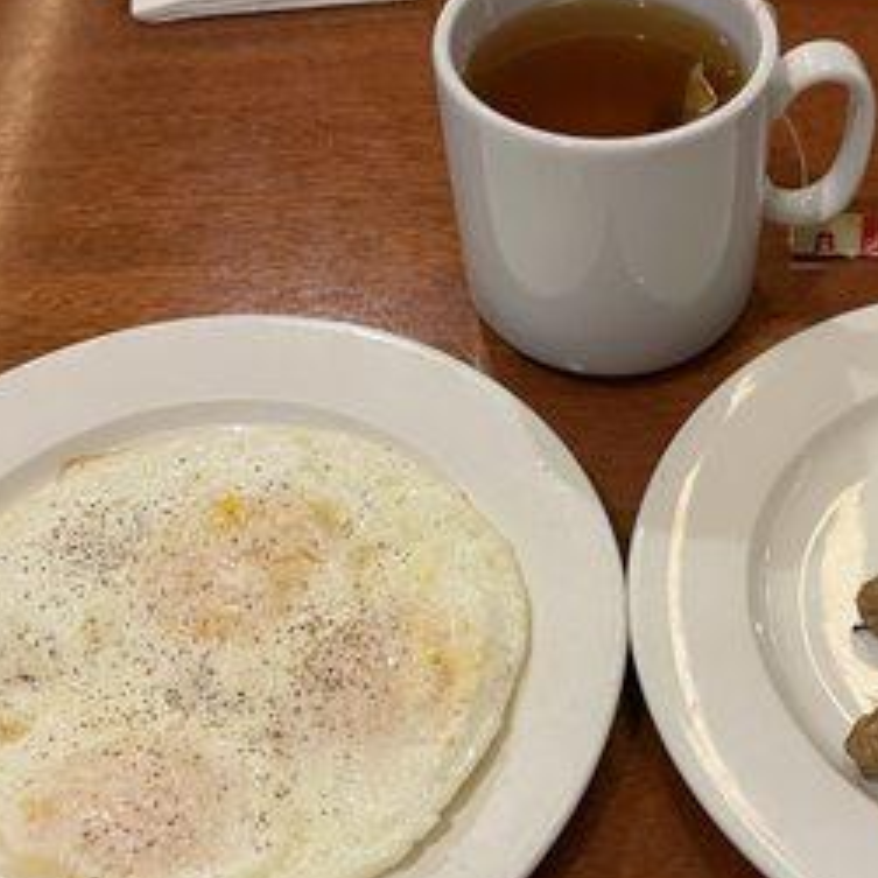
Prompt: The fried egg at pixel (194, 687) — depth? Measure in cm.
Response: 46.6 centimetres

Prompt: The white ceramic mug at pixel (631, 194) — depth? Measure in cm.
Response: 49.2 centimetres

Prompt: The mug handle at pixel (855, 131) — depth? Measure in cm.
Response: 53.7 centimetres

